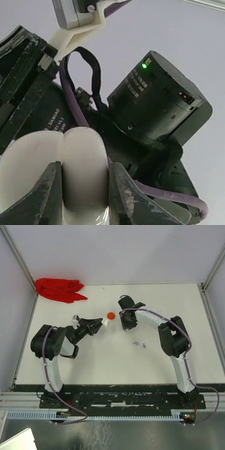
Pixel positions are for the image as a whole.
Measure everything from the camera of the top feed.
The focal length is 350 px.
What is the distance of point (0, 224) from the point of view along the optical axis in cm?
8.0

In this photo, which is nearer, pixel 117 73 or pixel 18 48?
pixel 18 48

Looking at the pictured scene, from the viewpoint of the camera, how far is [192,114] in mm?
274

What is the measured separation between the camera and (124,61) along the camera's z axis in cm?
88.1

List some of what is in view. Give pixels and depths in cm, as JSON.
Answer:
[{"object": "white charging case", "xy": [28, 168], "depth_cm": 16.0}]

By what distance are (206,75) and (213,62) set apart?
0.132 ft

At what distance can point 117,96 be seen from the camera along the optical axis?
0.886ft

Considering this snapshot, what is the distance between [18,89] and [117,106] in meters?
0.077

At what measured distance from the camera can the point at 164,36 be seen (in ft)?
2.987

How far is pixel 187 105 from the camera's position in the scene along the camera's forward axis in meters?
0.259

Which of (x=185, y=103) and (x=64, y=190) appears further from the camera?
(x=185, y=103)

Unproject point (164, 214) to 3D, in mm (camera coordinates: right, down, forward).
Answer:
(13, 27, 89)

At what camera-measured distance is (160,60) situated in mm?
262

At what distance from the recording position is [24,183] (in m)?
0.159

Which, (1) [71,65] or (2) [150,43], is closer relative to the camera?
(1) [71,65]

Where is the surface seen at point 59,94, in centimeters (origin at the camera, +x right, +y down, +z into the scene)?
(-4.0, -1.4, 26.0)

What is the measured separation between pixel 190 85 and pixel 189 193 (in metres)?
0.099

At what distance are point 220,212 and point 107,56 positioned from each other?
54.6 centimetres
